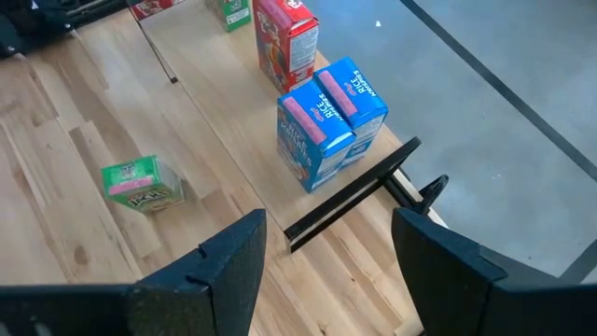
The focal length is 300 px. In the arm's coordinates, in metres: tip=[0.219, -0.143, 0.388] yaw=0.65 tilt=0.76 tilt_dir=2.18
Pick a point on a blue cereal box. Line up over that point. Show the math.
Blue cereal box: at (315, 136)
Where the gripper would land: (301, 280)
Gap right in the image: about 0.004 m
Gap up in the image: about 0.103 m
Image right, in the arm's axes = (cos(yaw), sin(yaw)) = (cos(0.65), sin(0.65)) = (0.796, 0.605)
Image up, in the arm's axes = (-sin(yaw), cos(yaw)) = (-0.605, 0.796)
Move = gap right * image right + gap up * image up = 0.004 * (0.796, 0.605) + 0.103 * (-0.605, 0.796) = (-0.059, 0.084) m
New position = tip + move = (0.219, -0.143) + (-0.059, 0.084) = (0.160, -0.059) m
Length of the move = sqrt((-0.059)^2 + 0.084^2) = 0.103 m
Already lined up (within 0.02 m)? 0.103 >= 0.02, so no
